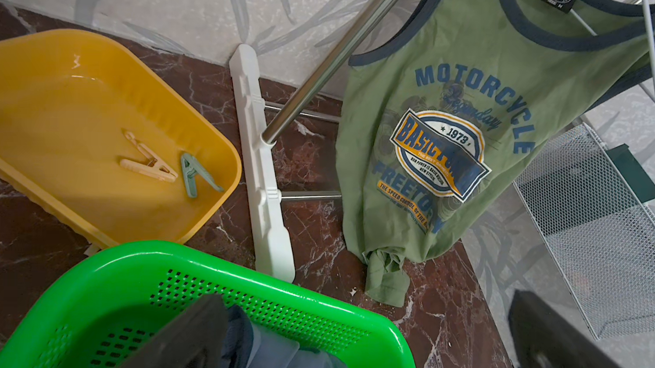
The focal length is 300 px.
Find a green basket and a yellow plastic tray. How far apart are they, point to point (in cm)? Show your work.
Green basket: pixel (118, 297), depth ~ 26.5 cm
Yellow plastic tray: pixel (48, 95), depth ~ 33.0 cm
Offset across the image ~ 22.3 cm
Depth offset = 33.0 - 26.5 = 6.5 cm
Straight-line distance = sqrt(offset across the image**2 + depth offset**2) = sqrt(22.3**2 + 6.5**2) = 23.2 cm
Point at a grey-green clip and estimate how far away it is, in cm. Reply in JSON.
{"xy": [191, 167], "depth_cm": 38.6}
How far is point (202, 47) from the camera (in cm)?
51.4
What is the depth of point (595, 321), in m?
0.57
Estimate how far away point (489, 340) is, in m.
0.65
